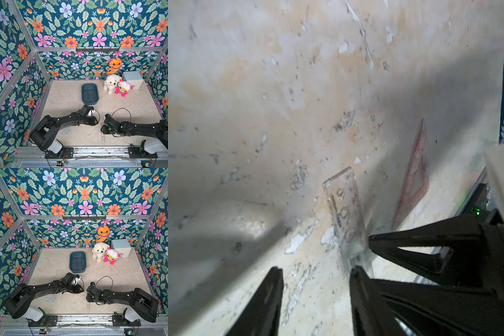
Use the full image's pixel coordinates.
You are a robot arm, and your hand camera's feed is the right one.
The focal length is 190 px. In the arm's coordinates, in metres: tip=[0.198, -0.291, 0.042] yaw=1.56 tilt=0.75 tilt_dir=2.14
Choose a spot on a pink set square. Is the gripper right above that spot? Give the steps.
Pink set square: at (414, 171)
Spot straight below the gripper: (319, 275)
Error right in the picture ~ 0.167 m
Error up in the picture ~ 0.037 m
Picture right, in the arm's axes = (cos(yaw), sin(yaw)) = (cos(1.56), sin(1.56)) = (0.011, 1.000)
Picture up, in the arm's axes = (-sin(yaw), cos(yaw)) = (-1.000, 0.011)
Move = error right * picture right + error up * picture up = 0.167 * (0.011, 1.000) + 0.037 * (-1.000, 0.011) = (-0.035, 0.167) m
New position = tip + move = (0.198, -0.291) + (-0.035, 0.167) = (0.163, -0.124) m
Distance to move = sqrt((-0.035)**2 + 0.167**2) = 0.171 m
Lined up (within 0.02 m)? 0.171 >= 0.02, so no
